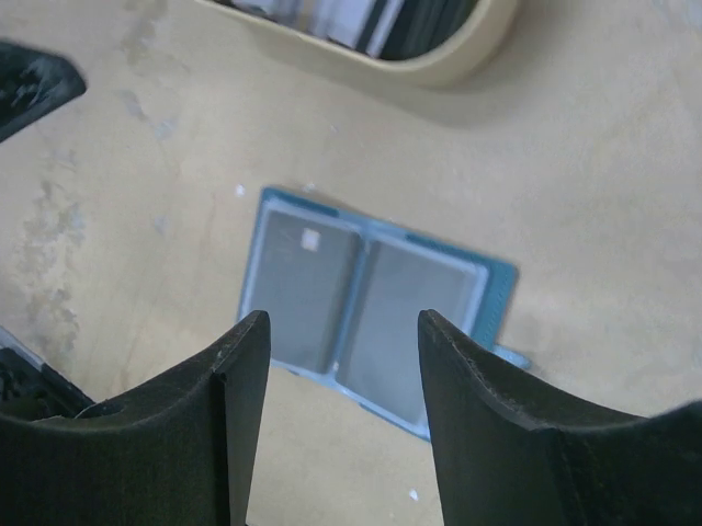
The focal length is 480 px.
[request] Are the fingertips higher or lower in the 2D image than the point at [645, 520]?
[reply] In the 2D image, the fingertips appear higher than the point at [645, 520].
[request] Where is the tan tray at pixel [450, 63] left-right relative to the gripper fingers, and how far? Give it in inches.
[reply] 1.8 inches to the right, roughly.
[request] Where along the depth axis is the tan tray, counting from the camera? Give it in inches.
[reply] That's 7.9 inches.
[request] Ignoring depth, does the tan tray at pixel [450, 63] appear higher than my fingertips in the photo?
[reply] Yes.
